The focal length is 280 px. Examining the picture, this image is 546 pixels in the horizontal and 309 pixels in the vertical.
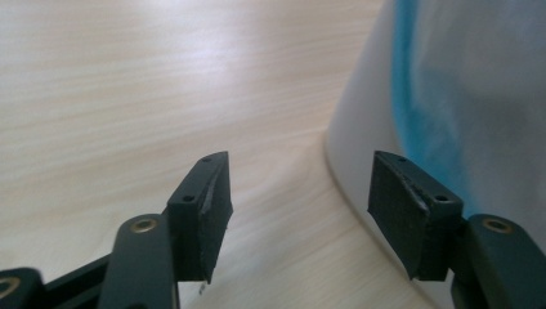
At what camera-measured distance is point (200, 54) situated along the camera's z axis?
0.803ft

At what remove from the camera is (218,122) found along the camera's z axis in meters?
0.205

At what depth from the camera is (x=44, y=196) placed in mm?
151

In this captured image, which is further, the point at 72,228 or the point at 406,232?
the point at 72,228

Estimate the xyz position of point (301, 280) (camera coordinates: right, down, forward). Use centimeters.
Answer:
(1.6, 6.9, 15.3)

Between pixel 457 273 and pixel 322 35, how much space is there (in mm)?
287

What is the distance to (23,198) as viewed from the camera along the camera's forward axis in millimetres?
148

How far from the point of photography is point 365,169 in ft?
0.589

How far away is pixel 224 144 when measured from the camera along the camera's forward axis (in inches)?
7.68

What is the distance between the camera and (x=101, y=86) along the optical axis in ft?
0.660

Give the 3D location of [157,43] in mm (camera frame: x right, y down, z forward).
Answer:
(-101, -97, 242)

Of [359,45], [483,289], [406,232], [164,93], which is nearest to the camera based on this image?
[483,289]

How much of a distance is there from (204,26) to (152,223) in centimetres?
25.1

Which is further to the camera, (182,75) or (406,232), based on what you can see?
(182,75)

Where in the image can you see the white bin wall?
(367, 129)

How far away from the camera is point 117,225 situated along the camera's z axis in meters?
0.150

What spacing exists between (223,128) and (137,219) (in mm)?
138

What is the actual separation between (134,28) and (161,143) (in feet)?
0.432
